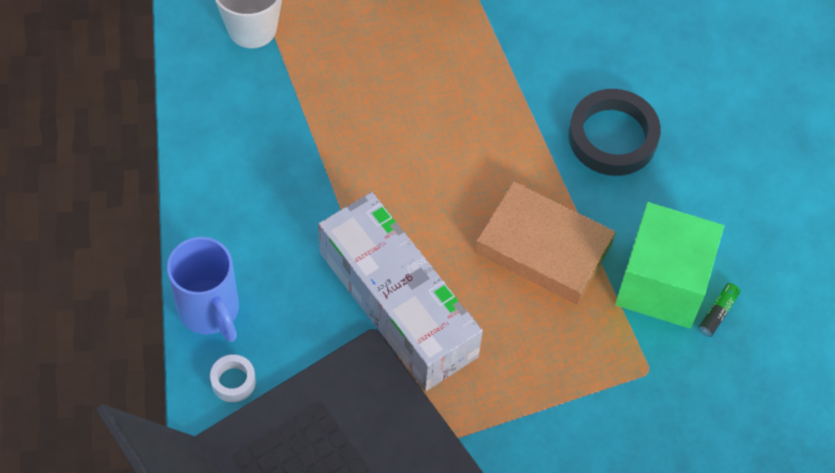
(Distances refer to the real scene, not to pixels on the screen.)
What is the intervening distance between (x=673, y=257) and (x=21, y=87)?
1616mm

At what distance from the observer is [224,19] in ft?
6.17

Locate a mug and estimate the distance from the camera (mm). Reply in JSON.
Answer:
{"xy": [204, 274], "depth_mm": 1758}

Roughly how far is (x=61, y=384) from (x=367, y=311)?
107.6 cm

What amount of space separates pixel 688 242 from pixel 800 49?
372 millimetres

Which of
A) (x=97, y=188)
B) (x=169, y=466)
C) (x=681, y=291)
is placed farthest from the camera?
(x=97, y=188)

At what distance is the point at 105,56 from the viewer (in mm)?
2973

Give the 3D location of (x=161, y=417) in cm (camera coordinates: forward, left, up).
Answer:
(264.0, 42.4, -30.0)

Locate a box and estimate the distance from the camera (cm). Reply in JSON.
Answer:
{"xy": [399, 291], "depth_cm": 169.4}

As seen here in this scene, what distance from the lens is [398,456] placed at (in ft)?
5.48

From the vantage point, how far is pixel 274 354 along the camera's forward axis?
173.4 cm

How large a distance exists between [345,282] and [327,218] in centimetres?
7.9

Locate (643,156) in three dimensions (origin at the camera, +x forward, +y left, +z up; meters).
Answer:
(1.838, -0.261, 0.093)

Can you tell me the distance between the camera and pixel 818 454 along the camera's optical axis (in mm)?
1698

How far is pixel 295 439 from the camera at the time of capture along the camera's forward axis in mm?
1674

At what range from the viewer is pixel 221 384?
1.70 metres

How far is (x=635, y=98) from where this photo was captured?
1.88 m

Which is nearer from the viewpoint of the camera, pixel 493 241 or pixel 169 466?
pixel 169 466

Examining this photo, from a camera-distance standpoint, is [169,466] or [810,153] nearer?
[169,466]
